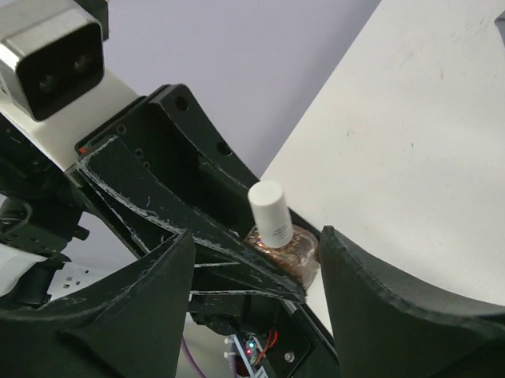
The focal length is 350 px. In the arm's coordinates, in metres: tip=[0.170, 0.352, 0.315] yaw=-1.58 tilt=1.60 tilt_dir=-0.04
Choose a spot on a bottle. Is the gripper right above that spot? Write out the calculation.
Bottle: pixel (288, 245)
Spot straight below the gripper: (279, 247)
Error right in the image: about -0.001 m
Error up in the image: about 0.005 m
Image right, in the arm's axes = (cos(yaw), sin(yaw)) = (cos(-1.58), sin(-1.58)) = (-0.009, -1.000)
Image up, in the arm's axes = (-sin(yaw), cos(yaw)) = (1.000, -0.009)
Move = error right * image right + error up * image up = -0.001 * (-0.009, -1.000) + 0.005 * (1.000, -0.009) = (0.005, 0.001) m
Target = tip + move = (0.170, 0.352) + (0.005, 0.001) = (0.175, 0.353) m
Length of the move = sqrt(0.005^2 + 0.001^2) = 0.005 m
Lined up (within 0.02 m)? 0.005 < 0.02, so yes
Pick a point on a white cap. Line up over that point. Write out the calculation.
White cap: pixel (272, 221)
Spot straight below the gripper: (279, 247)
Error right in the image: about 0.008 m (measured parallel to the ground, though from here the point appears left of the landing spot)
Error up in the image: about 0.004 m
Image right, in the arm's axes = (cos(yaw), sin(yaw)) = (cos(-1.58), sin(-1.58)) = (-0.009, -1.000)
Image up, in the arm's axes = (-sin(yaw), cos(yaw)) = (1.000, -0.009)
Move = error right * image right + error up * image up = 0.008 * (-0.009, -1.000) + 0.004 * (1.000, -0.009) = (0.004, -0.008) m
Target = tip + move = (0.170, 0.352) + (0.004, -0.008) = (0.174, 0.344) m
Length of the move = sqrt(0.004^2 + (-0.008)^2) = 0.009 m
Lined up before the move (within 0.02 m)? 0.009 < 0.02, so yes
